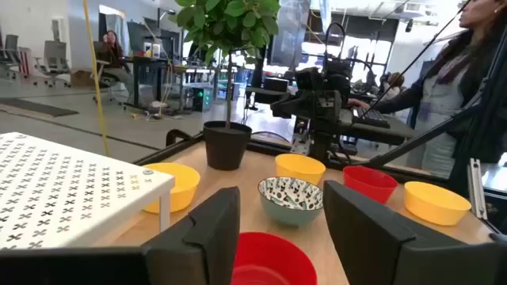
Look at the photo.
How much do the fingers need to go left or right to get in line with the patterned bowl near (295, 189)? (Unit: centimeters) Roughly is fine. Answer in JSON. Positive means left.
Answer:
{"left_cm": -6}
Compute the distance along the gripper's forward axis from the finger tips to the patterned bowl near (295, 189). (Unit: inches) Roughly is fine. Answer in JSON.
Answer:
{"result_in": 12}
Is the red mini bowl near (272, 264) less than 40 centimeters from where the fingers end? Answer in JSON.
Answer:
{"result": true}
